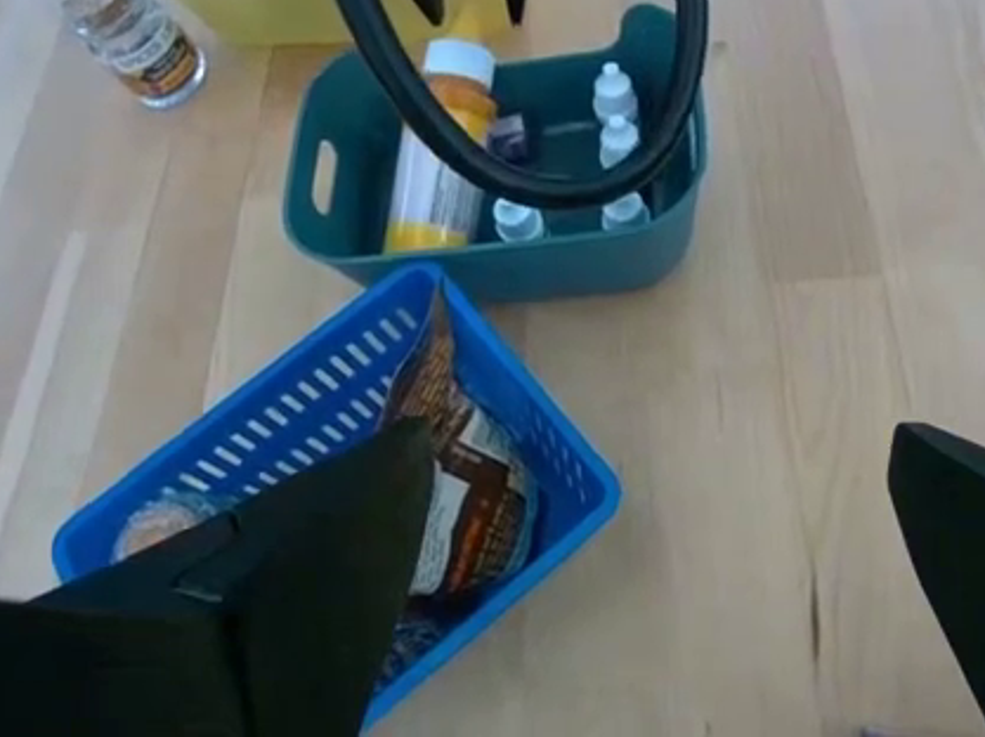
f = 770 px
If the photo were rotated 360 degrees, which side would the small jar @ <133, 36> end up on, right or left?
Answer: left
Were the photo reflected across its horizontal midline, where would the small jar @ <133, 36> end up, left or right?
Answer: left
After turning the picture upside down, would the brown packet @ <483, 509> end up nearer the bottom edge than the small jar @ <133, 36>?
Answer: no
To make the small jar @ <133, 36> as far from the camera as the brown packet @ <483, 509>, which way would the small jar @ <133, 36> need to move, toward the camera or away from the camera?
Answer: toward the camera
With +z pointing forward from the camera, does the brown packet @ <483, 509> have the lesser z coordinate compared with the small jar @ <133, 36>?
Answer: yes
